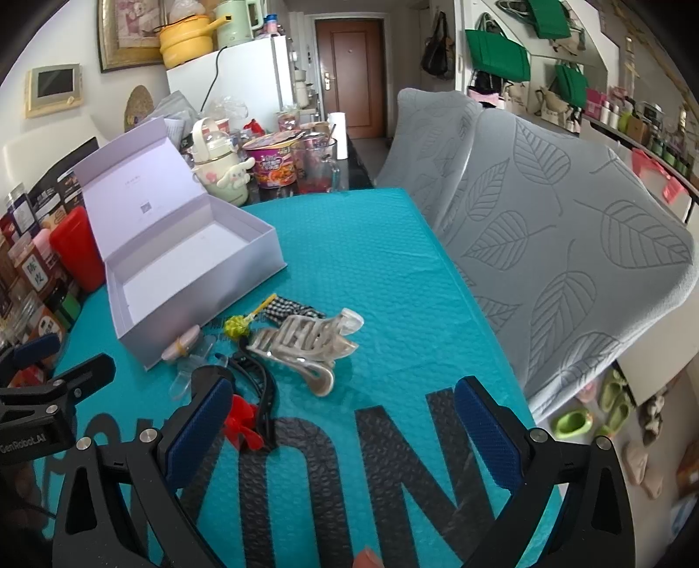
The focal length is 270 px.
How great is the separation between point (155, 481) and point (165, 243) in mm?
450

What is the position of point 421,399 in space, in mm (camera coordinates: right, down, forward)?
(65, 84, 208)

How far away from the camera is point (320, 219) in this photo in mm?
397

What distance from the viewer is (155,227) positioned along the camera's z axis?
0.356m

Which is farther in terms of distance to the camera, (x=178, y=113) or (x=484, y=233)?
(x=178, y=113)

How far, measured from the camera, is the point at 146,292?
0.324m

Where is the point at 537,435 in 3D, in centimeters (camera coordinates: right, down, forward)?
(6.1, 4.3, 6.0)

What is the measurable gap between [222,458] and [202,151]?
458mm

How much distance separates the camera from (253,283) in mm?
310

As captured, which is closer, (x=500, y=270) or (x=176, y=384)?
(x=176, y=384)

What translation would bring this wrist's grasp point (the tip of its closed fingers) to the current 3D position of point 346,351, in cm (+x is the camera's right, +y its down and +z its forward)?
(0.1, -0.3, 3.9)

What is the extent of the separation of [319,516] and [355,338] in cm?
16.4

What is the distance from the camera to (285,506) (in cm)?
15.3

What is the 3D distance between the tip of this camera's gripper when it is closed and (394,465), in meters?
0.106

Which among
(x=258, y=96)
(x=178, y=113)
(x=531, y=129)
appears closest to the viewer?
(x=531, y=129)

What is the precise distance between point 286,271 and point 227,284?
0.078 metres

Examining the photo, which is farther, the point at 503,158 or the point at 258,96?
the point at 258,96

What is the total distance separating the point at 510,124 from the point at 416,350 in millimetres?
413

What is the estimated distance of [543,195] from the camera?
0.296 meters

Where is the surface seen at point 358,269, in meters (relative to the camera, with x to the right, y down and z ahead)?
(0.017, -0.034, 0.322)

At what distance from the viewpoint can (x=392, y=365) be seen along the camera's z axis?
23.2cm

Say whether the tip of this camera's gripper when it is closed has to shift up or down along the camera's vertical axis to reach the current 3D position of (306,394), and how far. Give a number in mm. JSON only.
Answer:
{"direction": "down", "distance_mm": 46}

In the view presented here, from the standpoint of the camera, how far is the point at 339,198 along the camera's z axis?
1.395 ft

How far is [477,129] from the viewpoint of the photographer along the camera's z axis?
37.0 cm

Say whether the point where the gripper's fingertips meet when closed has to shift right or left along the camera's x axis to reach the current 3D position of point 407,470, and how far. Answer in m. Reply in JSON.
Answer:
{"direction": "right", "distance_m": 0.047}

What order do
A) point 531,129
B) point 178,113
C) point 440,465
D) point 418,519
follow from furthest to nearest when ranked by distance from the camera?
point 178,113
point 531,129
point 440,465
point 418,519

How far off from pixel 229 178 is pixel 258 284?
0.237 m
